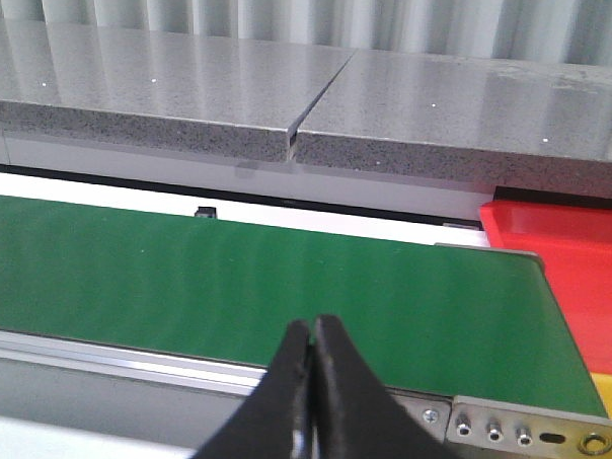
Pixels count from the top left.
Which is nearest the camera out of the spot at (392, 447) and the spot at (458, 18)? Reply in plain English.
In the comparison between the spot at (392, 447) and the spot at (458, 18), the closer to the camera is the spot at (392, 447).

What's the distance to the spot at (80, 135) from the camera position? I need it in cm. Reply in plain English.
The spot at (80, 135) has a depth from the camera of 57.7 centimetres.

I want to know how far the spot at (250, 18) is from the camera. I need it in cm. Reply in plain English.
Seen from the camera, the spot at (250, 18) lies at a depth of 107.3 centimetres.

